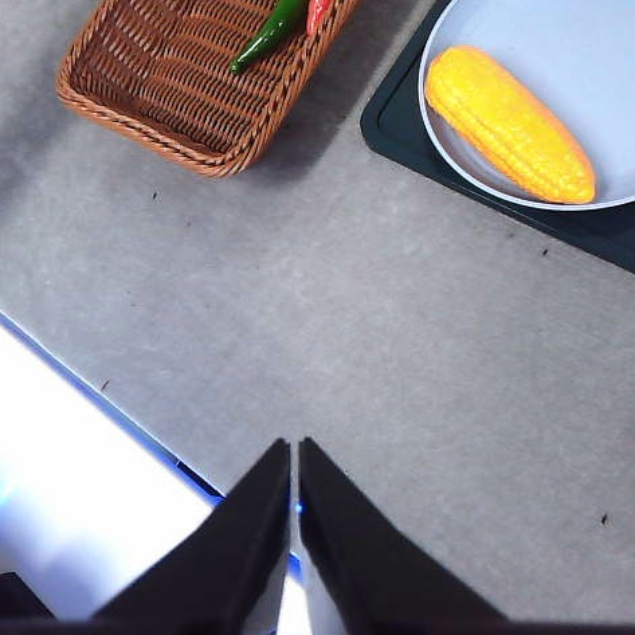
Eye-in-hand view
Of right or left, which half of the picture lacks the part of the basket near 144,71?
right
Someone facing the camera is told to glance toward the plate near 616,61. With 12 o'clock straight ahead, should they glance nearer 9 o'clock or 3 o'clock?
9 o'clock
